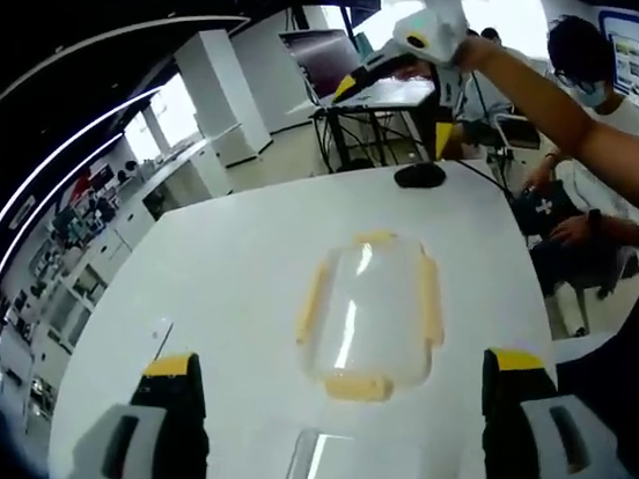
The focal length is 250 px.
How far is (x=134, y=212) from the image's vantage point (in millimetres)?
1793

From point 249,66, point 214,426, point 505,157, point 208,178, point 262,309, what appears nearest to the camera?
point 214,426

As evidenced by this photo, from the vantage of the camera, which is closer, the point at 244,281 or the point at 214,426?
the point at 214,426

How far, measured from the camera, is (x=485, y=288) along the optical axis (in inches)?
9.32

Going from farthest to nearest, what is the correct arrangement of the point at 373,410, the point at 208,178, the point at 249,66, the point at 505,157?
the point at 249,66
the point at 208,178
the point at 505,157
the point at 373,410

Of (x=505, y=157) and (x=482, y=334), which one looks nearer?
(x=482, y=334)

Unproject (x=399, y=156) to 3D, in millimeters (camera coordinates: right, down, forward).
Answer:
(701, -738, 1996)

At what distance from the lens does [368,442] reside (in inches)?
6.52

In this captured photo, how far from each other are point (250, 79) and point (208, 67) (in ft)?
4.19

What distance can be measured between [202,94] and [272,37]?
1.69 meters

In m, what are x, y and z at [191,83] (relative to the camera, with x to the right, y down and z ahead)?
(-2.234, -2.610, 3.101)

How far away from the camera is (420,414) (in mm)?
169

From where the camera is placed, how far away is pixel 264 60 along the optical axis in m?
3.68

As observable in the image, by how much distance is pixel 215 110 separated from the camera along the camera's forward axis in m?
3.39

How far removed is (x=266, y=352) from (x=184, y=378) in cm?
22.7

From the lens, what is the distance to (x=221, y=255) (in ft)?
1.62

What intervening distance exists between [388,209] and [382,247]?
3.76 inches

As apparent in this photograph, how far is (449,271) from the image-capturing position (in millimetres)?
276

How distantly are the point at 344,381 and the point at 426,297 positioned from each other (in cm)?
12.7

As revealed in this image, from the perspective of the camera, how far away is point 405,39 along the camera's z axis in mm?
200

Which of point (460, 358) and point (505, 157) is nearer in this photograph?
point (460, 358)

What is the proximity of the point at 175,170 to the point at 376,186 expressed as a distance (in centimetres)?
254.3

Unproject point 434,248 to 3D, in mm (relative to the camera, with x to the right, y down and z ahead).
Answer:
(159, 12, 313)
